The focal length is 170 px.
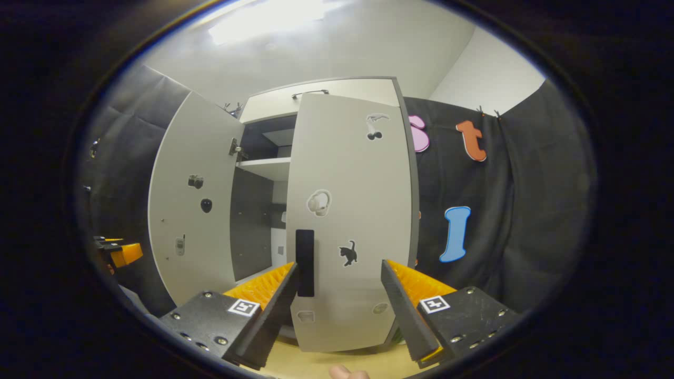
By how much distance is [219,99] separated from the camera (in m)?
1.37

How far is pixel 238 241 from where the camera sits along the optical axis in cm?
46.2

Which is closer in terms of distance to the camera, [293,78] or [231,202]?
[231,202]

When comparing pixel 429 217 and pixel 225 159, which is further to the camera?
pixel 429 217

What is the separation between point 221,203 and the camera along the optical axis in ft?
1.28

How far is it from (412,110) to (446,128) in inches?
8.70

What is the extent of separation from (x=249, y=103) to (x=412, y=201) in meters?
0.65

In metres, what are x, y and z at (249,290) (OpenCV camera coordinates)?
(-0.062, 0.078, 0.089)

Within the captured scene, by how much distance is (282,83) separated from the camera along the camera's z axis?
1488 mm

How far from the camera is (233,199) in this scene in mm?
449

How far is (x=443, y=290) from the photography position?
0.08m

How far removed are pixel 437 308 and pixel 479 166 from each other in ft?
3.13

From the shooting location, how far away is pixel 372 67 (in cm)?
124.8

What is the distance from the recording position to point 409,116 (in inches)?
29.81

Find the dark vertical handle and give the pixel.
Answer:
(305, 261)

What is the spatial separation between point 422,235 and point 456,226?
0.20m

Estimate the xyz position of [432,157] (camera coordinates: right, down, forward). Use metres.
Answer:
(0.464, -0.202, 0.729)

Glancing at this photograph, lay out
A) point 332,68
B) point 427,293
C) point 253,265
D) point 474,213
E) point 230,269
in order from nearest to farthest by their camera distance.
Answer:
point 427,293 → point 230,269 → point 253,265 → point 474,213 → point 332,68
